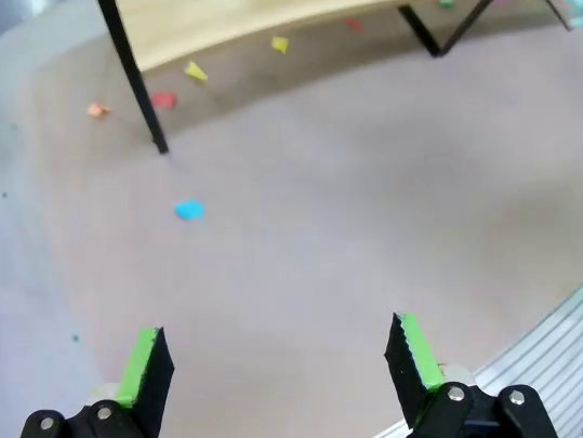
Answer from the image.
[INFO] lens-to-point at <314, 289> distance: 17 inches.
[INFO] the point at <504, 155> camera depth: 20 inches.
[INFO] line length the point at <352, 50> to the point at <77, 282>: 18 inches.
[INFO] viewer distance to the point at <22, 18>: 49 inches.
